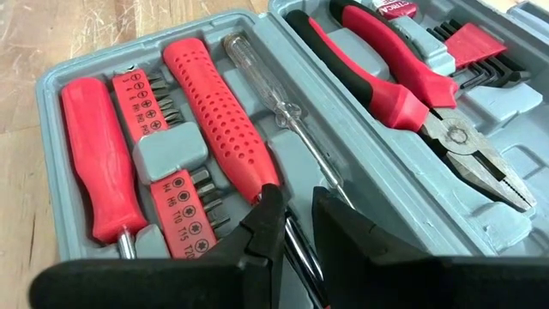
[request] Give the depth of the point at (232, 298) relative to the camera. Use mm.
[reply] From where the picture was taken, the point at (232, 298) is about 36 mm away.
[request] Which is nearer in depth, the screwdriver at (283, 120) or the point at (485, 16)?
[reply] Of the screwdriver at (283, 120) and the point at (485, 16), the one in front from the camera's view is the screwdriver at (283, 120).
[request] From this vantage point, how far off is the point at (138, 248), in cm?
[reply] The depth of the point at (138, 248) is 9.9 cm.
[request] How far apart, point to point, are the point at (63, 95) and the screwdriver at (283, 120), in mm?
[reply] The point at (63, 95) and the screwdriver at (283, 120) sit about 103 mm from each other.
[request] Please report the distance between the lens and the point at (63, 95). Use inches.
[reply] Looking through the camera, the point at (63, 95) is about 5.0 in away.
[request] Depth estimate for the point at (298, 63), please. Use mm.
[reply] In this image, the depth of the point at (298, 63) is roughly 134 mm.
